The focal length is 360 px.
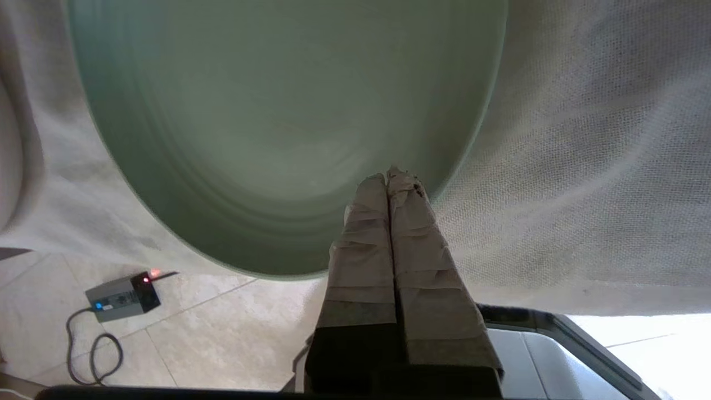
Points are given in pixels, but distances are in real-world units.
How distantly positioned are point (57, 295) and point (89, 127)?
4.347ft

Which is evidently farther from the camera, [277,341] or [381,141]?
[277,341]

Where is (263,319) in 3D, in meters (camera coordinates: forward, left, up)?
(0.881, 0.226, -0.292)

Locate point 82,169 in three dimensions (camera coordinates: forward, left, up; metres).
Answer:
(0.208, 0.158, 0.018)

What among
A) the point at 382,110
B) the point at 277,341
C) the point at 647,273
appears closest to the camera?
the point at 647,273

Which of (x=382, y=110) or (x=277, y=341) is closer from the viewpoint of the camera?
(x=382, y=110)

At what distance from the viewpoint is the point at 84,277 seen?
1.094 metres

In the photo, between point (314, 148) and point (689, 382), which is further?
point (689, 382)

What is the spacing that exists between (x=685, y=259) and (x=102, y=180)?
26.8 centimetres

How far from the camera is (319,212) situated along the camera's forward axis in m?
0.184

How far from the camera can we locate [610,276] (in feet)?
0.414

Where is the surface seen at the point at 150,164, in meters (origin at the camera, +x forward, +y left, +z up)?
(0.188, 0.107, 0.019)

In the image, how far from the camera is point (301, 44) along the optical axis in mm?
163

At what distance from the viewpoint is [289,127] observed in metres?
0.179

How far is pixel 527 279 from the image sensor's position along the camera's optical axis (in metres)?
0.142

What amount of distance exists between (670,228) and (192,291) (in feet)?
3.320

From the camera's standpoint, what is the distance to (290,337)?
0.866 metres

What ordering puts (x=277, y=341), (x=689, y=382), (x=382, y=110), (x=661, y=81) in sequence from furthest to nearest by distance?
(x=277, y=341) > (x=689, y=382) > (x=382, y=110) > (x=661, y=81)

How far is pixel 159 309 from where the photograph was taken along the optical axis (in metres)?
1.005

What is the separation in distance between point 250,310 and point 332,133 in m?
0.816

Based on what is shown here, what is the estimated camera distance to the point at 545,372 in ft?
1.268

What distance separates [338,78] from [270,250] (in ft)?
0.296

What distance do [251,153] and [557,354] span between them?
37.9cm
